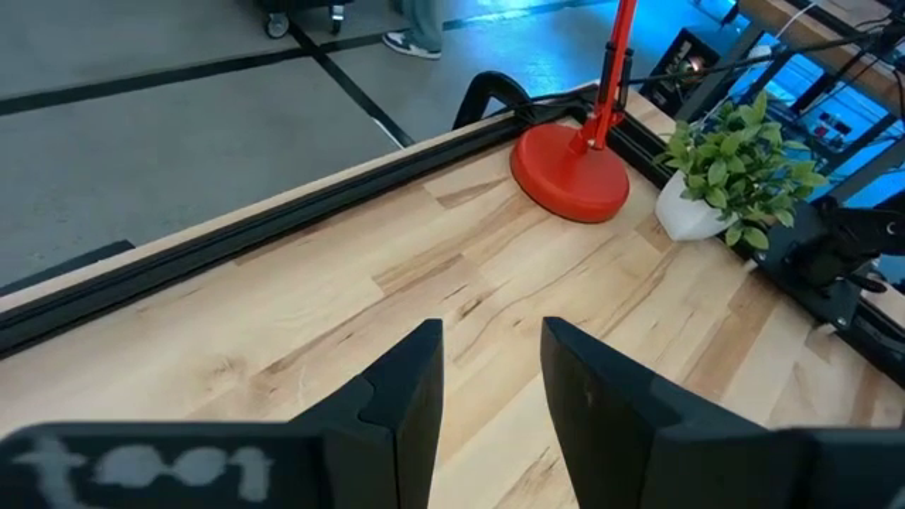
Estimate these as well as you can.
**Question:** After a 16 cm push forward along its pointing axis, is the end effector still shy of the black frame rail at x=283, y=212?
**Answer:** yep

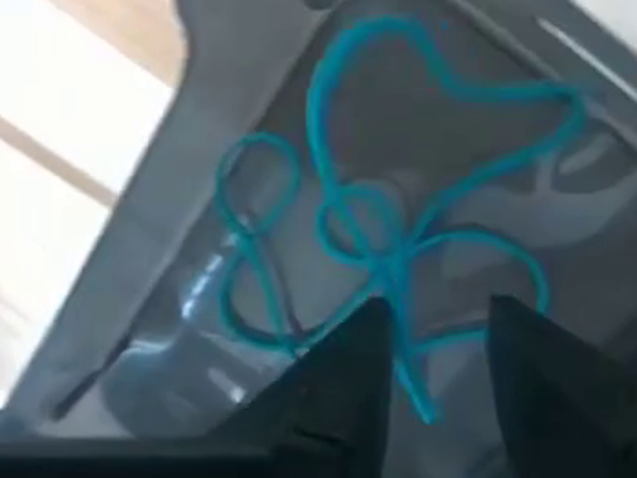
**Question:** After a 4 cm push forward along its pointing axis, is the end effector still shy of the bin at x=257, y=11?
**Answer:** yep

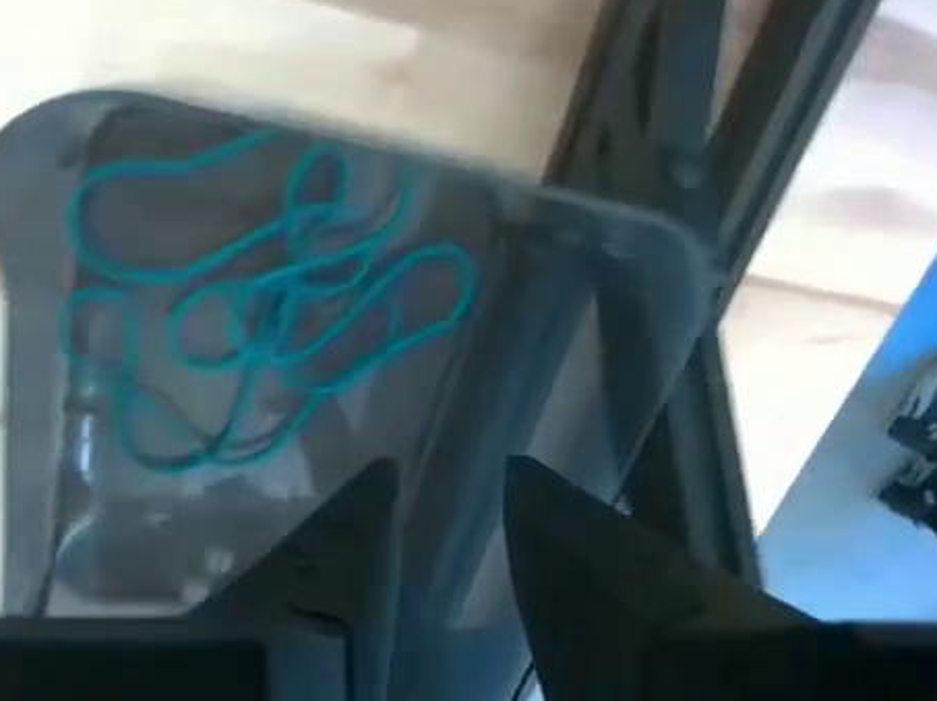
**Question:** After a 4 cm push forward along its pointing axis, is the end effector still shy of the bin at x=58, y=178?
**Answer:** yep

